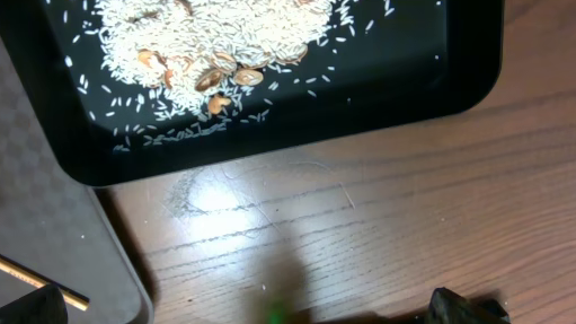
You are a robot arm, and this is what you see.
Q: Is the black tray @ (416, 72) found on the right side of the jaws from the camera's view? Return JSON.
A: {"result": true}
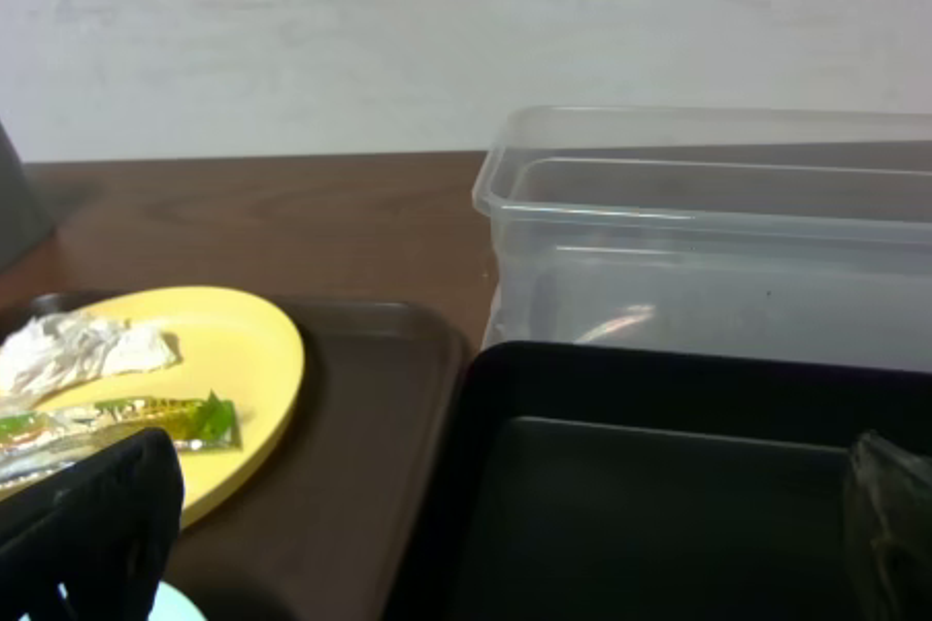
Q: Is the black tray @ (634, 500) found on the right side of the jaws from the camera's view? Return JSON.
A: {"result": true}
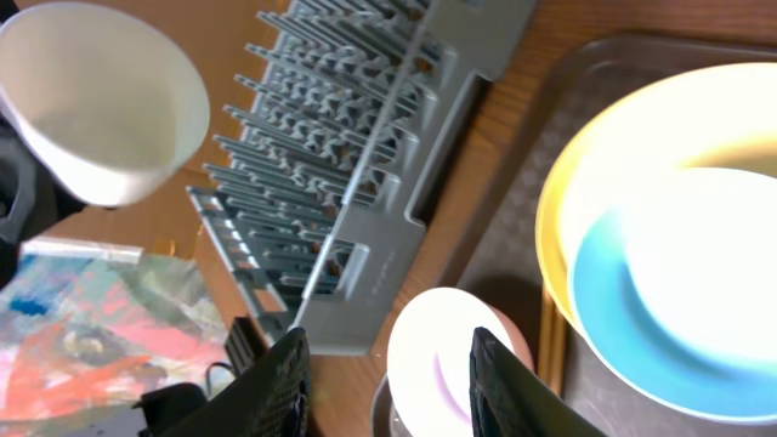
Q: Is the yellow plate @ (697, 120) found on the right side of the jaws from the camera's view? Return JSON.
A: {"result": true}
